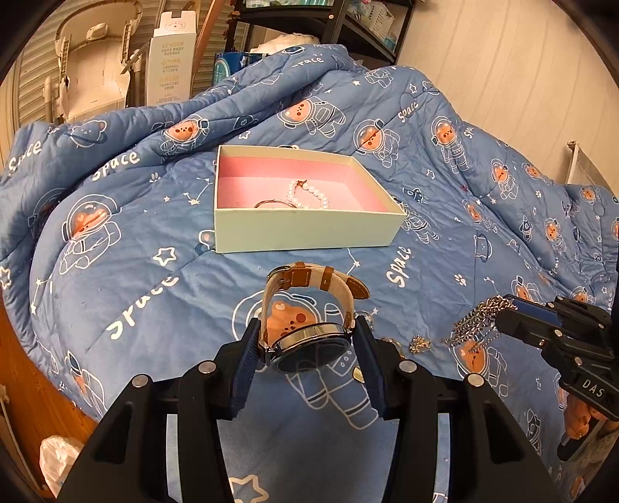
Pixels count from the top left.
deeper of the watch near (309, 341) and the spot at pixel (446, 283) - The spot at pixel (446, 283).
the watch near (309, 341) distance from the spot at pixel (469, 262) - 33 cm.
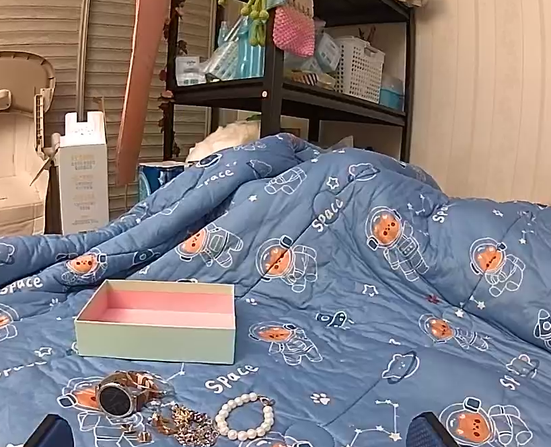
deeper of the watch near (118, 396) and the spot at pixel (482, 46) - The spot at pixel (482, 46).
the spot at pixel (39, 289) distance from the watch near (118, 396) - 32 cm.
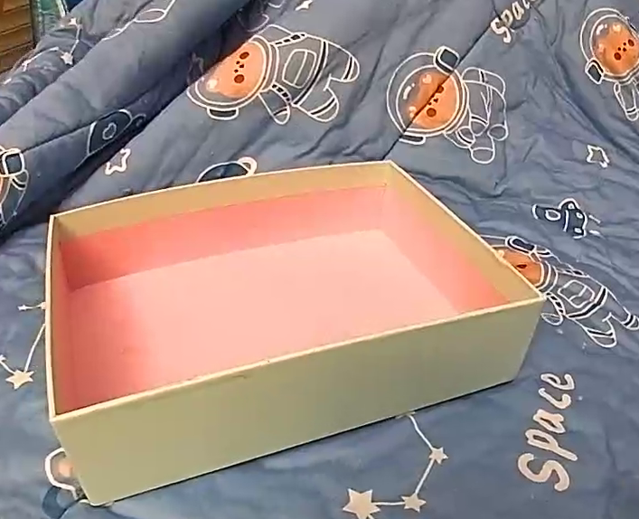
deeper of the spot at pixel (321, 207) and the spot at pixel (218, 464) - The spot at pixel (321, 207).
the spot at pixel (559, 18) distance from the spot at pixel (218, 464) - 46 cm.
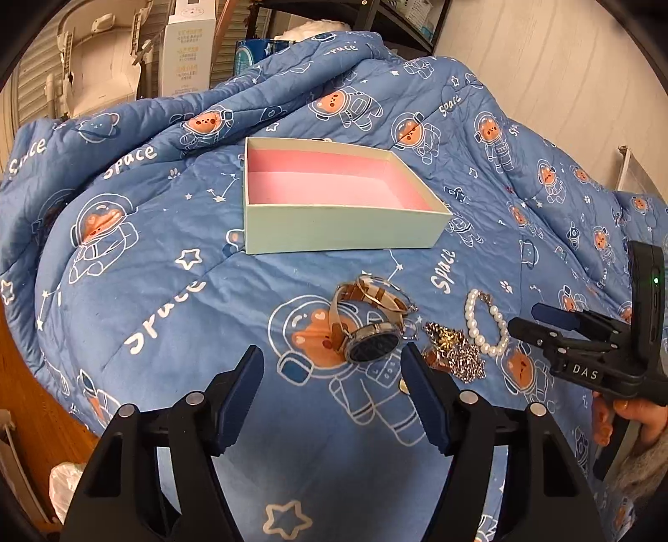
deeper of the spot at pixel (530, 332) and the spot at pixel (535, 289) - The spot at pixel (535, 289).
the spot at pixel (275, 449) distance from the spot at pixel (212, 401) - 7 cm.
